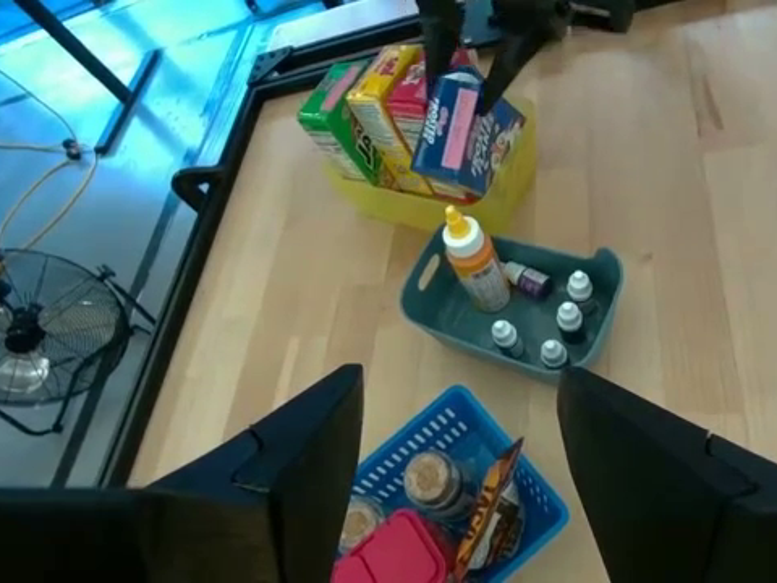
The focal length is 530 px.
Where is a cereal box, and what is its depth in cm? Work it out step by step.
Pixel: (329, 122)
Endpoints: (328, 74), (353, 178)
Span in pixels = √((353 − 328)² + (178 − 74)²) = 107 px
Actual span ≈ 9.6 cm
Depth = focal length × actual span / span in pixels = 530 × 9.6 / 107 = 47.6 cm
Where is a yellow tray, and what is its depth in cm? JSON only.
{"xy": [394, 208], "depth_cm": 51.3}
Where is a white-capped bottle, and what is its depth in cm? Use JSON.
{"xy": [505, 332], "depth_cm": 39.2}
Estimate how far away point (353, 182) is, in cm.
51.8
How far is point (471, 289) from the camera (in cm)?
41.7
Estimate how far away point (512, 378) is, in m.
0.413
